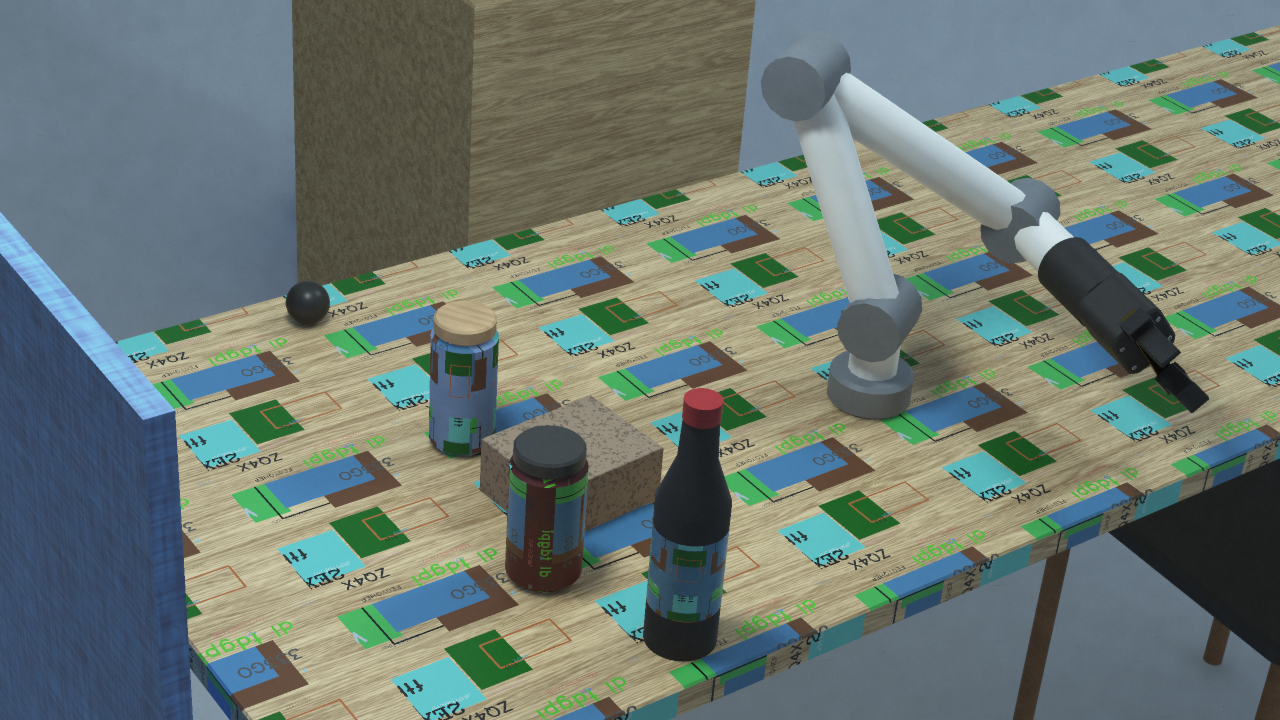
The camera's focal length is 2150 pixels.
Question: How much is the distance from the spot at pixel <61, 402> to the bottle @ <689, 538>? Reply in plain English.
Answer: Straight line: 0.51m.

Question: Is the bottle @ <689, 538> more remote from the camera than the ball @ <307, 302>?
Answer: no

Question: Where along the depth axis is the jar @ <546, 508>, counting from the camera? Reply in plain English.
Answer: 1.72m, roughly.

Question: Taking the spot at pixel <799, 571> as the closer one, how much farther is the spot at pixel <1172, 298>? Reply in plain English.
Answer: I'd say 0.44m.

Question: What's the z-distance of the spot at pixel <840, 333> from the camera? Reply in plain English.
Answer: 2.00m or so.

